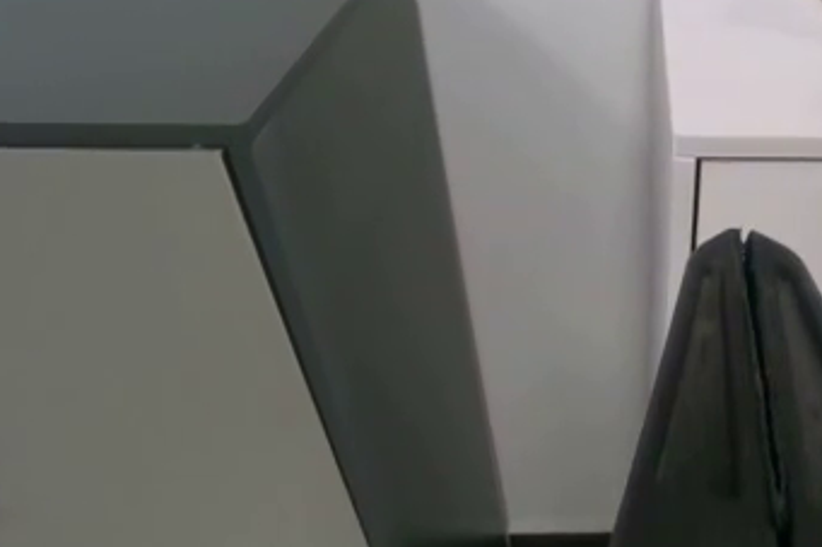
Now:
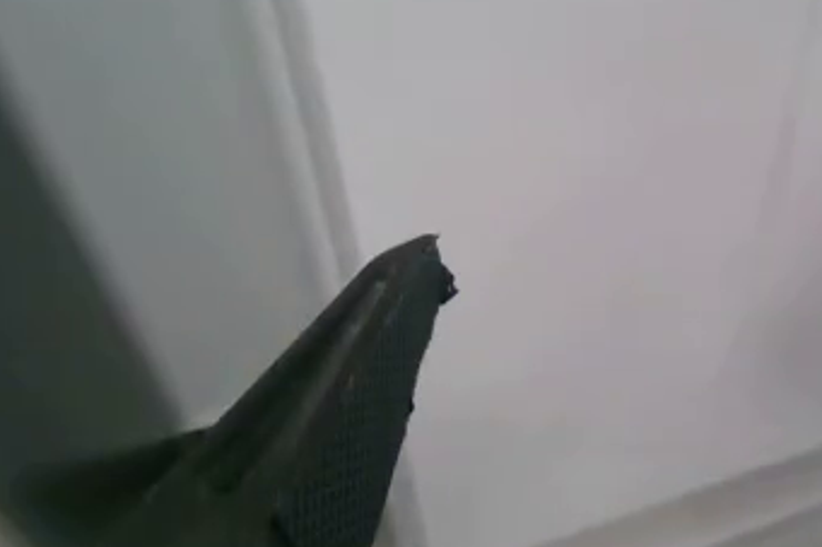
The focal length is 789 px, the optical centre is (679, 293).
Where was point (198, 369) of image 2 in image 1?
[538, 419]
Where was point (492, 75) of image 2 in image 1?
out of view
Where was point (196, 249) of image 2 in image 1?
[568, 328]
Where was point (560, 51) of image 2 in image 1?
out of view
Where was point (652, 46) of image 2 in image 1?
out of view
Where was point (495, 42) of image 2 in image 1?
out of view
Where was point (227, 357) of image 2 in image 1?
[562, 416]
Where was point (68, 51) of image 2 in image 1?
[532, 171]
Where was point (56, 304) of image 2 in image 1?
[464, 353]
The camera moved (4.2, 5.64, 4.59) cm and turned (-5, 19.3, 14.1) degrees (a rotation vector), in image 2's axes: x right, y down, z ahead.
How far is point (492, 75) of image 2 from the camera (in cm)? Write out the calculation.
Same point in image 1: out of view, so can't triangulate
Estimated depth ≈ 32.2 cm
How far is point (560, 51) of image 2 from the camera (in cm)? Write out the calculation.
Same point in image 1: out of view, so can't triangulate
Estimated depth ≈ 32.6 cm
